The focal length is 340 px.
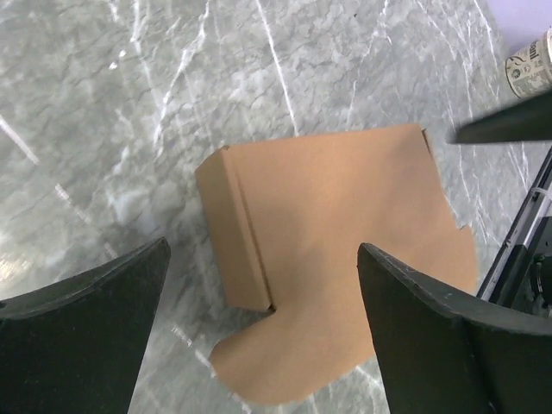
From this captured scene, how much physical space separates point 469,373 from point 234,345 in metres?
0.121

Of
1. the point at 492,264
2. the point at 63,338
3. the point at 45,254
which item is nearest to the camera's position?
the point at 63,338

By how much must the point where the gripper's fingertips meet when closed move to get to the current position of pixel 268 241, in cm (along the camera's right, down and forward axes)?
(0.3, 0.0, 3.4)

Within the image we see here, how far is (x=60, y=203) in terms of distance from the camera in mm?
183

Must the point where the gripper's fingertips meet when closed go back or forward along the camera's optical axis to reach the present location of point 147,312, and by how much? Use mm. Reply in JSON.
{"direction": "back", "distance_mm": 22}

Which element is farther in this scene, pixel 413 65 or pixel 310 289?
pixel 413 65

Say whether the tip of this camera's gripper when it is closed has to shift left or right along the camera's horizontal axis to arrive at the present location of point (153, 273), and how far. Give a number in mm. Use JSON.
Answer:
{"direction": "left", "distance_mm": 42}

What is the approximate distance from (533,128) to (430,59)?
272 millimetres

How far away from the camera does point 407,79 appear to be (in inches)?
14.13

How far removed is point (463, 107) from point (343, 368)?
36.2 centimetres

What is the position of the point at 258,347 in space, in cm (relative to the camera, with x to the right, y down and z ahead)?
(-0.8, 6.9, 16.9)

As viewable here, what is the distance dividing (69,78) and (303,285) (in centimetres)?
18.0

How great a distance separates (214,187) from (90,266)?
81mm

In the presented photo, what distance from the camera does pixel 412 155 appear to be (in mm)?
257

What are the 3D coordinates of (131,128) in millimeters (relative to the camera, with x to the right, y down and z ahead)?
(-89, -50, 208)

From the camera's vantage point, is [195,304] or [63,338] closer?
[63,338]

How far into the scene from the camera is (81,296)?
0.085 metres

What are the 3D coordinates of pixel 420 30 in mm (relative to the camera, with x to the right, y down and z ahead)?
(169, -207, 387)

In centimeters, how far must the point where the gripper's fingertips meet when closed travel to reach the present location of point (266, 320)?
4.7

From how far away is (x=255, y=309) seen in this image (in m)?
0.186

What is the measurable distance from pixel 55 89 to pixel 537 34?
2.062 ft

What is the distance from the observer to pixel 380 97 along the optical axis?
1.089 ft

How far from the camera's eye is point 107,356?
97 millimetres

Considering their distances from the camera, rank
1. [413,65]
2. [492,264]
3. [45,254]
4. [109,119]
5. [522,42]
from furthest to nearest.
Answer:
1. [522,42]
2. [492,264]
3. [413,65]
4. [109,119]
5. [45,254]

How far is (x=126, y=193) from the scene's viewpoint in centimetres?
20.1

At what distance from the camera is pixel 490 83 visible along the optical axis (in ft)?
1.491

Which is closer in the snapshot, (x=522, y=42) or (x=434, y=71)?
(x=434, y=71)
